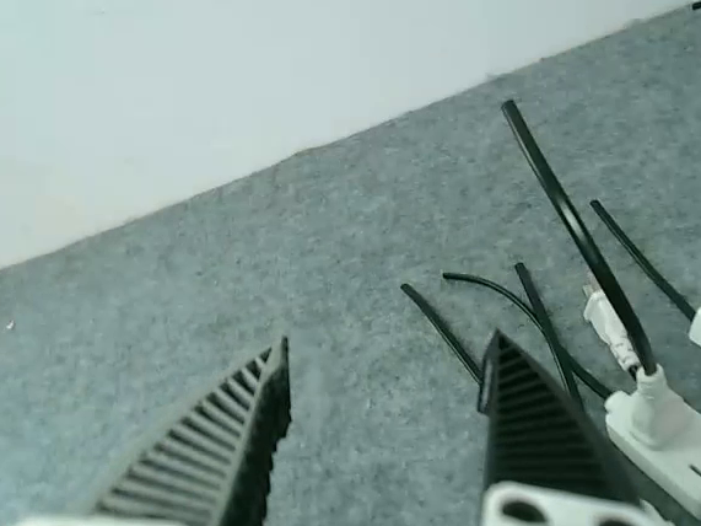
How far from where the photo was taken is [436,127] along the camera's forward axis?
1.535 feet

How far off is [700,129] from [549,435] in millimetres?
339

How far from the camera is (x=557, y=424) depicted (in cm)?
9.6

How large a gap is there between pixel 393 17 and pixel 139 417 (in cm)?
35.0

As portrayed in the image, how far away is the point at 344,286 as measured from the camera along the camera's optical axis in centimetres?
39.1

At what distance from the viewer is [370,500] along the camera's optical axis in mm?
282

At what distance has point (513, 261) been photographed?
1.133 ft

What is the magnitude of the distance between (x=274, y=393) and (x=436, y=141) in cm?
37.6

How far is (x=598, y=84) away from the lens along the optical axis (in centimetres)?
41.6

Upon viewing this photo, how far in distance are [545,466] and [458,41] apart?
41.8 centimetres

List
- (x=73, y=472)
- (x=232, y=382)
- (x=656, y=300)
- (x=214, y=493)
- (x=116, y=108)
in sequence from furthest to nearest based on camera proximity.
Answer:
1. (x=116, y=108)
2. (x=73, y=472)
3. (x=656, y=300)
4. (x=232, y=382)
5. (x=214, y=493)

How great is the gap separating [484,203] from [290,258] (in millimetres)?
154

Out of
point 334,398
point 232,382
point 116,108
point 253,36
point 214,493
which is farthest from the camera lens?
point 116,108

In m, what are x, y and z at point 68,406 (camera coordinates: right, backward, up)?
(-0.216, -0.425, -0.109)

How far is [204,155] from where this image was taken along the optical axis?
1.708 ft

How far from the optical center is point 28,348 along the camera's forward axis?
1.638 ft

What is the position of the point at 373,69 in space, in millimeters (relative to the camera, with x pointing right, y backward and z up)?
(19, -461, 161)

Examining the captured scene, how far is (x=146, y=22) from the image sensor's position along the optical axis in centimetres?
43.0

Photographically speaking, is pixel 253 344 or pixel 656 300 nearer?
pixel 656 300

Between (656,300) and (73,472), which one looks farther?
(73,472)

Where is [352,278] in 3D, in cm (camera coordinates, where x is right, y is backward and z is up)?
(0.2, -39.3, -1.1)

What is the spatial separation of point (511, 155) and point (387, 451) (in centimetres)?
23.3
